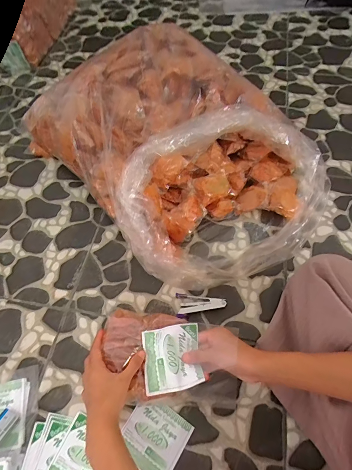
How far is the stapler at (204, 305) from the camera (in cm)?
52.3
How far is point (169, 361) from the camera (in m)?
0.42
